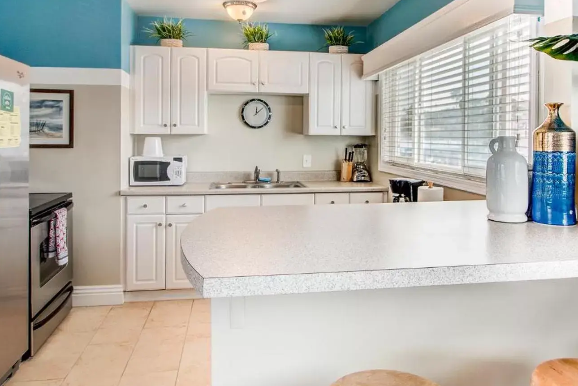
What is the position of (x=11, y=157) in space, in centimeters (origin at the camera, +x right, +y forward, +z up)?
(-146, 227, 19)

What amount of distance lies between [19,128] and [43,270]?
986 millimetres

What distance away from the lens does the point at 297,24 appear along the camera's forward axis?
4.16 m

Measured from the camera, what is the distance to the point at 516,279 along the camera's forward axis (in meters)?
0.96

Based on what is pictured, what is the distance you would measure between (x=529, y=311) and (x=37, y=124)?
354cm

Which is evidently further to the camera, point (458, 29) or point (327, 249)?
point (458, 29)

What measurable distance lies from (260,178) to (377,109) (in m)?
1.30

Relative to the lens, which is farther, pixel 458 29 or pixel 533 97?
pixel 458 29

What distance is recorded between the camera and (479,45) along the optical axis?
88.8 inches

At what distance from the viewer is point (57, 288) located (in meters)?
3.12

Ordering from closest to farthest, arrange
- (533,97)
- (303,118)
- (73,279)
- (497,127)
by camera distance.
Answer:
(533,97) → (497,127) → (73,279) → (303,118)

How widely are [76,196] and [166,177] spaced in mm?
707

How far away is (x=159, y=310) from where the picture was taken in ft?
11.6

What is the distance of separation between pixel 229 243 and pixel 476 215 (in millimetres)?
930

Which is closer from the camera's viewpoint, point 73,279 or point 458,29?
point 458,29

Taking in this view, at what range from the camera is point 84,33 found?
11.1 feet

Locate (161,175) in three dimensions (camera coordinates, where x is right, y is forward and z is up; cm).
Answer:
(-111, 376, 16)

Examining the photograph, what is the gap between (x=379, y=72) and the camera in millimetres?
3410

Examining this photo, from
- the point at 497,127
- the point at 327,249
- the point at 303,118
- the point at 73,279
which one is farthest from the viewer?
the point at 303,118

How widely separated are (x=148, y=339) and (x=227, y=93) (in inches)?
86.2

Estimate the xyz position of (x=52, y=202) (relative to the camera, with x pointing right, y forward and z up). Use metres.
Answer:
(-1.60, 2.96, -0.06)

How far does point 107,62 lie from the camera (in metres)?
3.43

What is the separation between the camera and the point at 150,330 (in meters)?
3.15
